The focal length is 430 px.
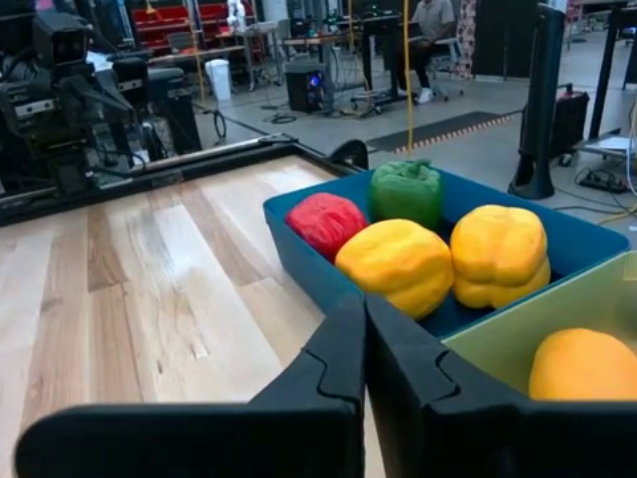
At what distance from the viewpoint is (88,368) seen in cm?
33.3

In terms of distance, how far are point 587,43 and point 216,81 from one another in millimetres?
4392

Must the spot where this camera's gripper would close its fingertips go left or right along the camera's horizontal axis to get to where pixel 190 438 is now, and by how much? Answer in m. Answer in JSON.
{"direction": "left", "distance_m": 0.022}

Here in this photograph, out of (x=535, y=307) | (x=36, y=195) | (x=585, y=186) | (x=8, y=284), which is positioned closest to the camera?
(x=535, y=307)

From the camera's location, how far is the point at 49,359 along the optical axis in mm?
349

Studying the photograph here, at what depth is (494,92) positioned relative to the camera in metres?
4.70

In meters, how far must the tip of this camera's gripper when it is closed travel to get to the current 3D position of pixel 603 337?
0.20

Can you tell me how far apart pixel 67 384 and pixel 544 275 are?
36.4 cm

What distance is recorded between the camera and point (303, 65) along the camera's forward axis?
14.078 feet

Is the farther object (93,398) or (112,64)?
(112,64)

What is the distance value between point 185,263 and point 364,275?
24.5 centimetres

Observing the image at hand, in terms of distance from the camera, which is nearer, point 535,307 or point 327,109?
point 535,307

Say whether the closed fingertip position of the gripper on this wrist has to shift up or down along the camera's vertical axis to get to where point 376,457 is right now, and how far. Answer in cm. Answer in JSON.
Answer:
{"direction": "down", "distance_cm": 10.3}

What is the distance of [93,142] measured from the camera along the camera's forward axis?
655mm

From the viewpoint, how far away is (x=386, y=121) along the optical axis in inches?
161.09

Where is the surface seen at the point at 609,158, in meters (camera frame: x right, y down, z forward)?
(1.796, -0.495, 2.614)

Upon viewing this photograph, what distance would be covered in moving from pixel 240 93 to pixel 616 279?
509.4 centimetres

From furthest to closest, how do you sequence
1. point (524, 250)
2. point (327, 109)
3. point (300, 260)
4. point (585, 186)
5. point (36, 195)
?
point (327, 109), point (585, 186), point (36, 195), point (300, 260), point (524, 250)

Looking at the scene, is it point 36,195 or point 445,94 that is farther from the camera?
point 445,94

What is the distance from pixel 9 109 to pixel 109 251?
0.18 meters

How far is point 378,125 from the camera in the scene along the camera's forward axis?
3.97m

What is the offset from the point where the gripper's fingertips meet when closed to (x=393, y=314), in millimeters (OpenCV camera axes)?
(4, -4, -16)

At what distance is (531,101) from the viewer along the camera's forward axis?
228.9cm

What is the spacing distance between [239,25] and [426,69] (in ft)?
6.67

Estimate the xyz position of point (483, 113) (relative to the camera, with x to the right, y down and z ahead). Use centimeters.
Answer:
(153.9, -116.6, 398.3)

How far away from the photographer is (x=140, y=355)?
0.34 metres

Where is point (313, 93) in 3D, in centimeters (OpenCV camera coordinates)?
(-4.5, -147.9, 439.4)
